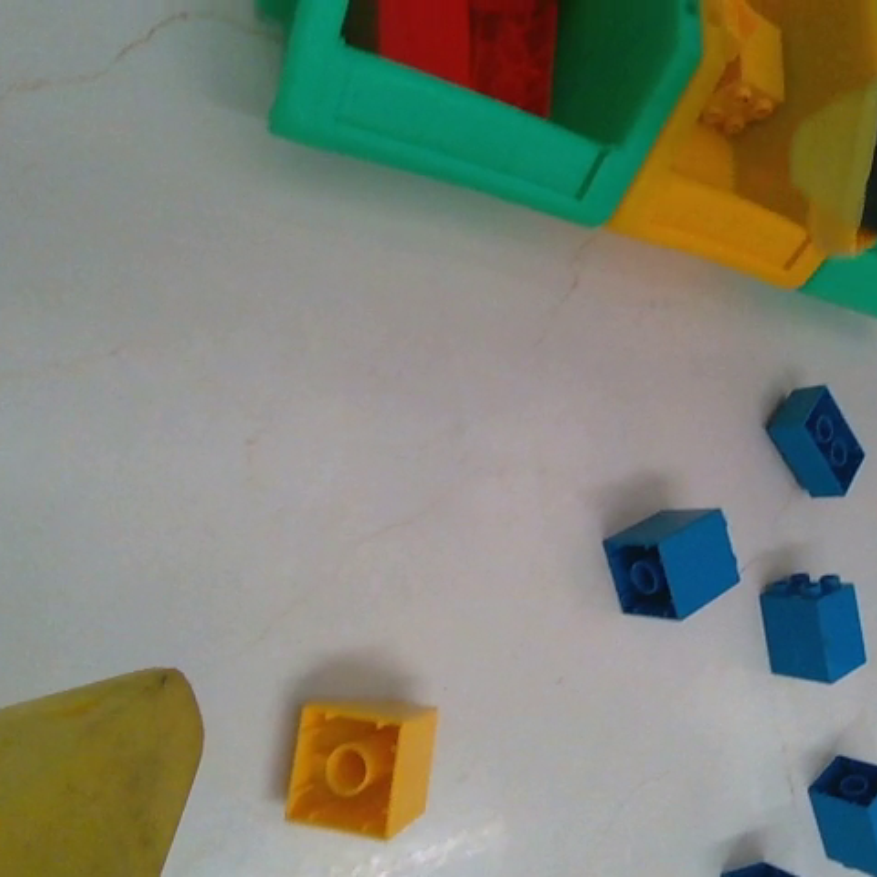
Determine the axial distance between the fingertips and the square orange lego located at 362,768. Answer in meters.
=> 0.072 meters
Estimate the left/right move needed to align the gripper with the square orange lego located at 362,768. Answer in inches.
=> 2.1 inches left
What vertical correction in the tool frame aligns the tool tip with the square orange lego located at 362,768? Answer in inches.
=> 3.9 inches down
